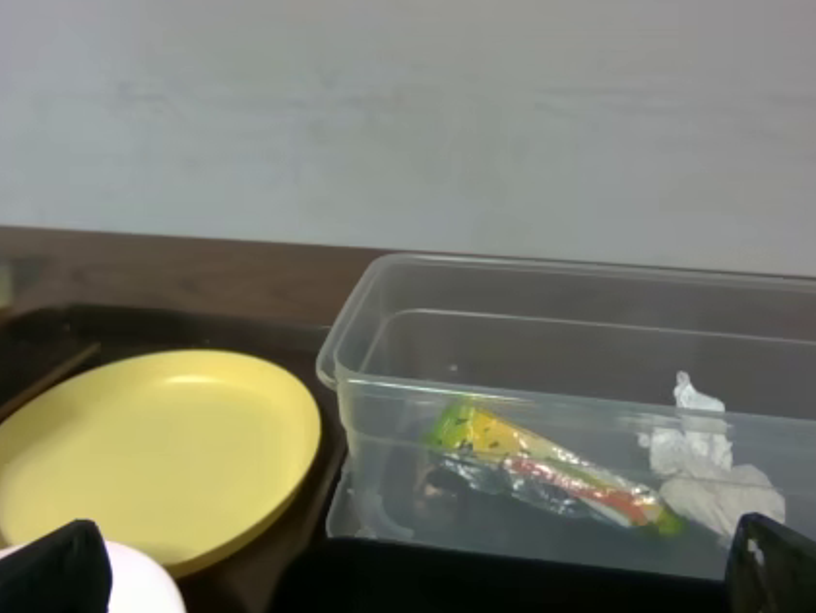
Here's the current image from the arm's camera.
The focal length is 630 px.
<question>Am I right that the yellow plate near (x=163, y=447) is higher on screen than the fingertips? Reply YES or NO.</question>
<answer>YES.</answer>
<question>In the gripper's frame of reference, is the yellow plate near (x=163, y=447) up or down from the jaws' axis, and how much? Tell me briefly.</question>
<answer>It's 0.135 m down in the gripper's frame.</answer>
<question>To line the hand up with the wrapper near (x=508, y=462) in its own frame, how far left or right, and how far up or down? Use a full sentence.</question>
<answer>It's 0.045 m to the right and 0.094 m down in the gripper's frame.</answer>
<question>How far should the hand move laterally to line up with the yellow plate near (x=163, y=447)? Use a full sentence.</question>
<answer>The horizontal offset in the image from the tool tip to the yellow plate near (x=163, y=447) is 0.142 m to the left.</answer>
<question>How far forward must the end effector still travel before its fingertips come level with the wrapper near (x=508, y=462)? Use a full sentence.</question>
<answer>Ignoring sideways offset, the wrapper near (x=508, y=462) is ahead of the fingertips along the gripper's pointing direction by 0.163 m.</answer>
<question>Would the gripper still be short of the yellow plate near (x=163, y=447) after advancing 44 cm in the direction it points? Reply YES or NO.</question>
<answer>NO</answer>
